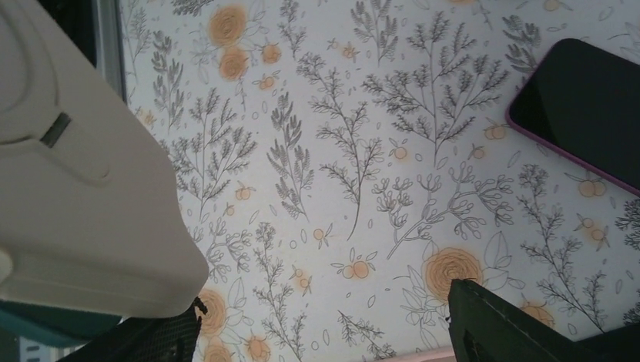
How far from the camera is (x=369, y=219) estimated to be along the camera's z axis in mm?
253

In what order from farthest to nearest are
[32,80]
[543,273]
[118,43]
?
[118,43]
[543,273]
[32,80]

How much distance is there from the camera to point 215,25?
0.32 m

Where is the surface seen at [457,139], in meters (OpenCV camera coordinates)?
(0.100, -0.030, 0.242)

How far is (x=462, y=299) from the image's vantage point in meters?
0.09

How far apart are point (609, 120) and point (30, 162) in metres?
0.28

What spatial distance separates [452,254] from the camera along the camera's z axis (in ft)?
0.77

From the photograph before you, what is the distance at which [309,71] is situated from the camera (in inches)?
11.10

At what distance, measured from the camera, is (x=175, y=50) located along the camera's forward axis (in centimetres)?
32.5

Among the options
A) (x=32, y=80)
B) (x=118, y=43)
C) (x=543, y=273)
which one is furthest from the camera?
(x=118, y=43)

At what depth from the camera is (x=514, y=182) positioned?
0.748ft

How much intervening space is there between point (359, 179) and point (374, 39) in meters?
0.12

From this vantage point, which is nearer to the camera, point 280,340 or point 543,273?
point 543,273

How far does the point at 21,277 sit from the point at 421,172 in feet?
0.76

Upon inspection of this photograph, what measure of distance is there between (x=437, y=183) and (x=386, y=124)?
6.0 cm

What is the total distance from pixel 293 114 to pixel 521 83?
17.3cm

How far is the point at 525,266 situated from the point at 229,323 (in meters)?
0.23

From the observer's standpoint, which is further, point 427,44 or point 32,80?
point 427,44

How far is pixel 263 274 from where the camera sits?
0.888ft

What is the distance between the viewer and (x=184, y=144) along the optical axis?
1.013ft

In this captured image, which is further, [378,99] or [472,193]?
[378,99]

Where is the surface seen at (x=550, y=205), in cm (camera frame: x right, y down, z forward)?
(15.5, 1.6, 22.0)

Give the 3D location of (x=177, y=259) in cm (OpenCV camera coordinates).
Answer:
(-3.5, 2.0, 8.1)
